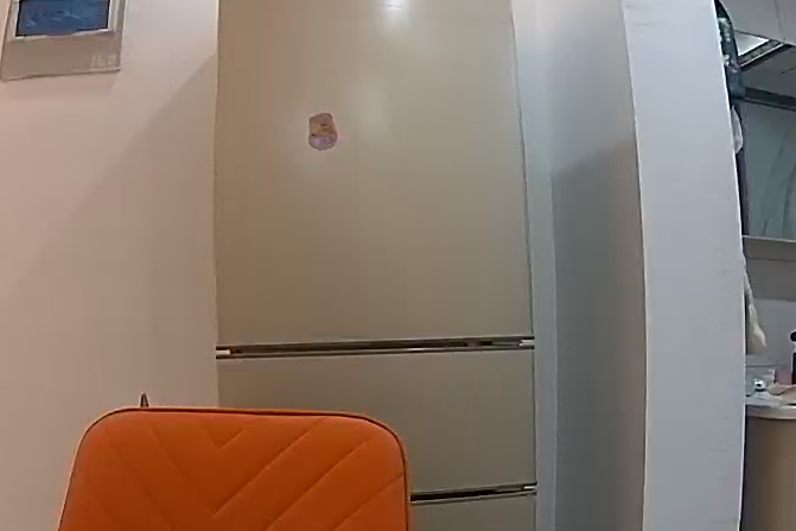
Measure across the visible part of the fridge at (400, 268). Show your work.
Real size ≈ 51.1 cm
Opposite edges: (218, 273), (528, 266)
Size in pixels = √((528 − 218)² + (273 − 266)²) = 310 px
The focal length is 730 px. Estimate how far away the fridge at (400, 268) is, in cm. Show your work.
Depth = focal length × real size / size in pixels = 730 × 51.1 / 310 = 120.3 cm
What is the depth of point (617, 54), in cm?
134.6
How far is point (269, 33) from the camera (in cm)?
113.2
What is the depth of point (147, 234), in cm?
159.6
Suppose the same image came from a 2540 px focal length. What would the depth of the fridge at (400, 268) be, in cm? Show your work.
Depth = focal length × real size / size in pixels = 2540 × 51.1 / 310 = 418.7 cm
